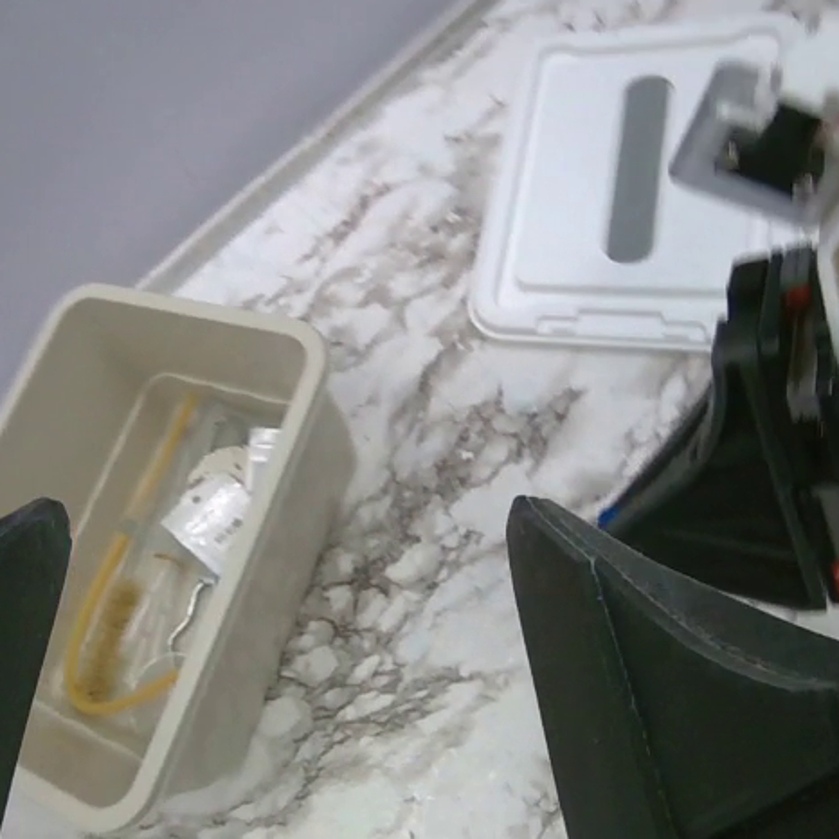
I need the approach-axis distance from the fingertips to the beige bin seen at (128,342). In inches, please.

12.6 inches ahead.

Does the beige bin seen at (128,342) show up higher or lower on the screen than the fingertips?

The beige bin seen at (128,342) is higher in the image.

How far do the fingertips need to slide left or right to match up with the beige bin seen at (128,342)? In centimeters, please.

Best guess: 13.4 centimeters left.

